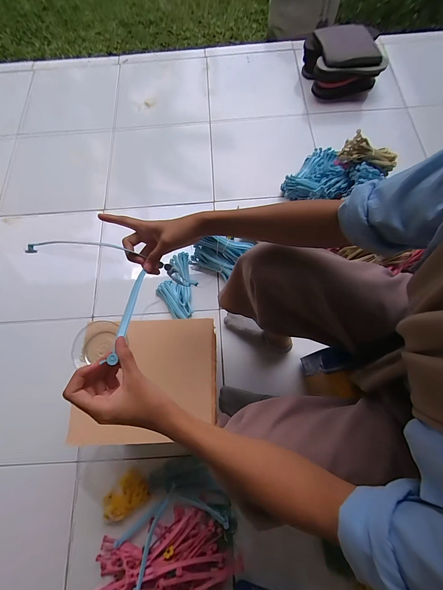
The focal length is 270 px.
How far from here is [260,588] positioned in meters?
0.61

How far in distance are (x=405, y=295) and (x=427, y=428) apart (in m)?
0.26

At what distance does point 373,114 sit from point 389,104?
54 millimetres

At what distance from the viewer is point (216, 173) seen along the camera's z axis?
128.7 centimetres

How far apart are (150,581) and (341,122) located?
1.51 metres

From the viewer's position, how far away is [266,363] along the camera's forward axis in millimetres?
768

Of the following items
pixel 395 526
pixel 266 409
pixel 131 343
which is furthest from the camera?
pixel 131 343

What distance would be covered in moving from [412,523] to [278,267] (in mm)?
323

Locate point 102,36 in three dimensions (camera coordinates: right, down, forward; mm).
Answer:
(-672, -1461, 1531)

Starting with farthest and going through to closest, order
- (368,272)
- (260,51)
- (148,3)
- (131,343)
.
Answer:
1. (148,3)
2. (260,51)
3. (131,343)
4. (368,272)

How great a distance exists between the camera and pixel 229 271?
2.704ft

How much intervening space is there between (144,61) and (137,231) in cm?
119.6

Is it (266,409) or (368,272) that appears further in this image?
(368,272)

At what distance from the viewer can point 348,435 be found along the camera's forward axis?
391 millimetres

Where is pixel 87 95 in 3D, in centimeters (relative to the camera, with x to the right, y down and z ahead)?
(-62.5, -92.9, 126.1)

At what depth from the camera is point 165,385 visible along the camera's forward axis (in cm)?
54.8

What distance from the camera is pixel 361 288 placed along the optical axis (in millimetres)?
433

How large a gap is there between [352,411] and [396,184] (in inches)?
13.17

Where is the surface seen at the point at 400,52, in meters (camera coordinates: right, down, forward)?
(0.702, -0.951, 1.061)

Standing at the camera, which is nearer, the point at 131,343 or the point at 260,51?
the point at 131,343

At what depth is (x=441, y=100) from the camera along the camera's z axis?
103.6 centimetres

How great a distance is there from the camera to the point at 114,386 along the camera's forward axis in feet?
1.09

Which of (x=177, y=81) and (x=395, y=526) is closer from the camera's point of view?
(x=395, y=526)
